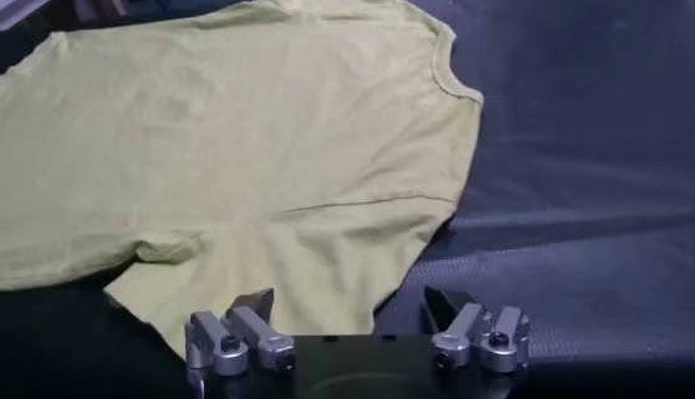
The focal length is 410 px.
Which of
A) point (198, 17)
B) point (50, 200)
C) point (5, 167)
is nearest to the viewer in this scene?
point (50, 200)

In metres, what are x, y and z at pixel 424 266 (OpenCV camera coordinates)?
(0.049, 0.043, 0.263)

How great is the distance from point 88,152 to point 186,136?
0.099 m

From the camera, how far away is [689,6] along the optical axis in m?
0.448

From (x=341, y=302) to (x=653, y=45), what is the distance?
15.88 inches

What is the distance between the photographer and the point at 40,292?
0.911 ft

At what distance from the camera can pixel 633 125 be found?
0.329 m

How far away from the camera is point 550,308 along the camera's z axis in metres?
0.234

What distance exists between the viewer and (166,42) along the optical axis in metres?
0.545

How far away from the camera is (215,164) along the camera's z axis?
0.350m

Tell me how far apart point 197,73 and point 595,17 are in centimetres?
45.3

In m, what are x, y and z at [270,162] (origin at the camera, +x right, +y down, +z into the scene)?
(-0.066, -0.031, 0.345)

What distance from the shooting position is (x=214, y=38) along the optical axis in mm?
535

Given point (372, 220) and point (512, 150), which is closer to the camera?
point (372, 220)

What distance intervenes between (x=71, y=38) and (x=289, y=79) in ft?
1.344

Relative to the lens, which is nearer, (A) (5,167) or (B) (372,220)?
(B) (372,220)

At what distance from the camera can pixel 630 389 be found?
0.201 metres

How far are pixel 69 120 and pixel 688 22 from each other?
2.158ft

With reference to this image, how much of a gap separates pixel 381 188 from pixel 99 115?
1.086 ft

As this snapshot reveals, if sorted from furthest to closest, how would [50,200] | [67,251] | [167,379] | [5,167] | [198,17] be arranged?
1. [198,17]
2. [5,167]
3. [50,200]
4. [67,251]
5. [167,379]

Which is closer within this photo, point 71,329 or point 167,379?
point 167,379

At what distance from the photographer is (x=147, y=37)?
0.566m

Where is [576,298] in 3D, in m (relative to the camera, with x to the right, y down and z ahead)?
(0.130, 0.056, 0.236)
